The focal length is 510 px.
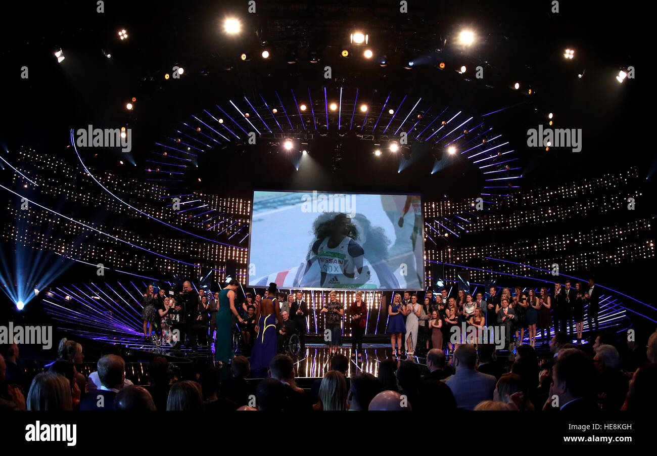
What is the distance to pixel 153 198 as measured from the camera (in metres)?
16.0

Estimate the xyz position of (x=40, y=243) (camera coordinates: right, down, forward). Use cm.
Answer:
(-690, 37, 1230)

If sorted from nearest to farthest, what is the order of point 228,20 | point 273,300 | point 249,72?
point 273,300
point 228,20
point 249,72

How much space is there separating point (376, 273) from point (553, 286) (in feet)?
21.5

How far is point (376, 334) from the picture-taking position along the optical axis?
16.4 metres

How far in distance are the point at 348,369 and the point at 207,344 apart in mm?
4745

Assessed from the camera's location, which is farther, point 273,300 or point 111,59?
point 111,59

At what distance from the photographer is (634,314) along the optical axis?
12.9 m

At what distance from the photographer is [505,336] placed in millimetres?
11438

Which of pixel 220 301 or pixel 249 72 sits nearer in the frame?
pixel 220 301

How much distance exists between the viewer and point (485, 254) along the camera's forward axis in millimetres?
18562

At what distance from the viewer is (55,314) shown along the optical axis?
489 inches

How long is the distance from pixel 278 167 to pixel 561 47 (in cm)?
913

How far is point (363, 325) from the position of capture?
1153 cm

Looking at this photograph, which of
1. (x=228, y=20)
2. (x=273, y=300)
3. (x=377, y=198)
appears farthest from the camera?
(x=377, y=198)

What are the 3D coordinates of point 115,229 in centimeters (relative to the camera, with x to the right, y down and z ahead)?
(-634, 4, 1528)

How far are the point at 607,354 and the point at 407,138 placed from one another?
1126cm

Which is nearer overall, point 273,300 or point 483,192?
point 273,300

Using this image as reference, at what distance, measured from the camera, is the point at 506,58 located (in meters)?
11.3

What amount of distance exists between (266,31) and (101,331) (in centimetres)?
806

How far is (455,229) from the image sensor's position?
61.1ft

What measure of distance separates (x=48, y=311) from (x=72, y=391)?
10057mm

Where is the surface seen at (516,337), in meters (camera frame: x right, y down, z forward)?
(4.38, 2.55, 11.94)
